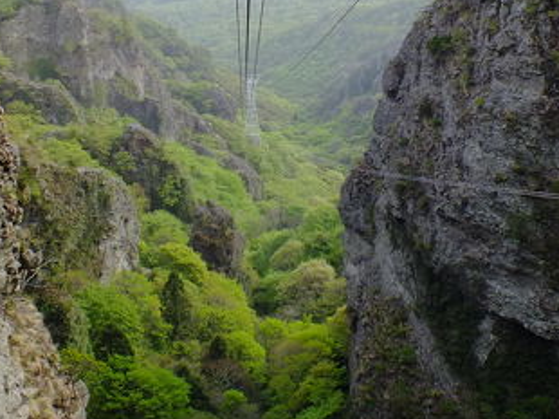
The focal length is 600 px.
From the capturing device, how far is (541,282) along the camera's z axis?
15742mm

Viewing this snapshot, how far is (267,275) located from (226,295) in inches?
610

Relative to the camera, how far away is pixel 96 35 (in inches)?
2455

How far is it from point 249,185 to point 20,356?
215 feet

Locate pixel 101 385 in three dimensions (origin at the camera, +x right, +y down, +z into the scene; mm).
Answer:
(-6552, 6375, 22712)

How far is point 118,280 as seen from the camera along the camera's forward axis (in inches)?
1195

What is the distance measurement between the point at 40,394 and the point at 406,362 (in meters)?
12.5

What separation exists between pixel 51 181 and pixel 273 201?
50.0 metres

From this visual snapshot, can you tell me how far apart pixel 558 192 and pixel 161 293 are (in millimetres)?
21874

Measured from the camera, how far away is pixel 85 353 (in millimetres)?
21507

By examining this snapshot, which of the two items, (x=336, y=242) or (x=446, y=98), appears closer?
(x=446, y=98)

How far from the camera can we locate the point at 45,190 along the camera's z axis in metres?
24.6

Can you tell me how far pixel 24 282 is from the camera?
32.0 ft

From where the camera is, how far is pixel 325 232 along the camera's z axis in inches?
2101

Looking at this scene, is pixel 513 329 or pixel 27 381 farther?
pixel 513 329

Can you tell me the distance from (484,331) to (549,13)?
29.1ft

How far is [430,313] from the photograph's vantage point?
19014 mm

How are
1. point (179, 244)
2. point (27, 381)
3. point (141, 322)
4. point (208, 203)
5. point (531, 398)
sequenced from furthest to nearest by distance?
1. point (208, 203)
2. point (179, 244)
3. point (141, 322)
4. point (531, 398)
5. point (27, 381)

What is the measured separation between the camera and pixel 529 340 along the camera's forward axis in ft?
54.4

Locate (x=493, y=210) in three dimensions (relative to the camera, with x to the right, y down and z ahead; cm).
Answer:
(582, -3, 1648)

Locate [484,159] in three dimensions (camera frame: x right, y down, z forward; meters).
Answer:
(5.68, -1.42, 16.63)

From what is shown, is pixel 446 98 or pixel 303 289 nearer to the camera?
pixel 446 98

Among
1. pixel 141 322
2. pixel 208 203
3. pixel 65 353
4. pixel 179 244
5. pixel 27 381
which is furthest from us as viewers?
pixel 208 203
